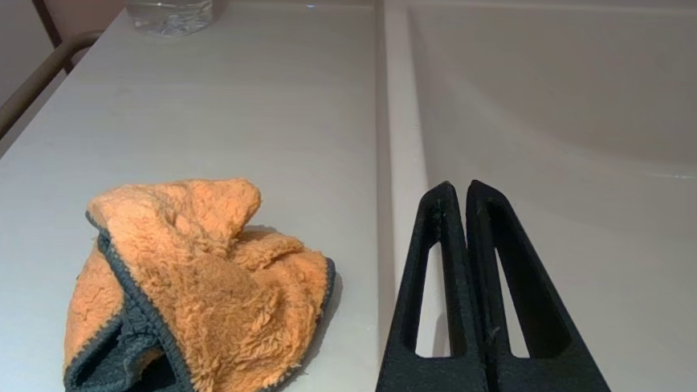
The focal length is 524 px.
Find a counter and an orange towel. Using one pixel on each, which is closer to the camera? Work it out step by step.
Counter: pixel (238, 87), depth ≈ 38.0 cm
Orange towel: pixel (196, 289), depth ≈ 17.5 cm
Depths: 17.5 < 38.0
Answer: orange towel
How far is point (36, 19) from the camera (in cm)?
51.5
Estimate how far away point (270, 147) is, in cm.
33.0
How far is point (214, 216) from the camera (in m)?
0.201
